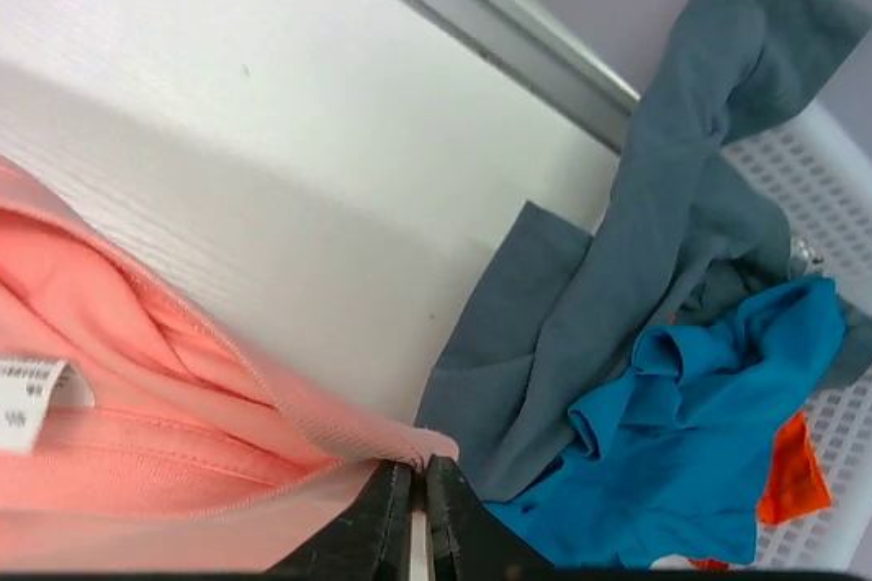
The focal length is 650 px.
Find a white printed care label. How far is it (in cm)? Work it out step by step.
Location: (7, 390)
Opposite edges: (16, 452), (25, 357)
Apparent size = √((25 - 16)² + (452 - 357)²) = 95 px
Physical size ≈ 3.9 cm
Depth = focal length × physical size / apparent size = 650 × 3.9 / 95 = 26.7 cm
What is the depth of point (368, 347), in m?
0.396
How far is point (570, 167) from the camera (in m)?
0.439
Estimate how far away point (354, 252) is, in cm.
39.0
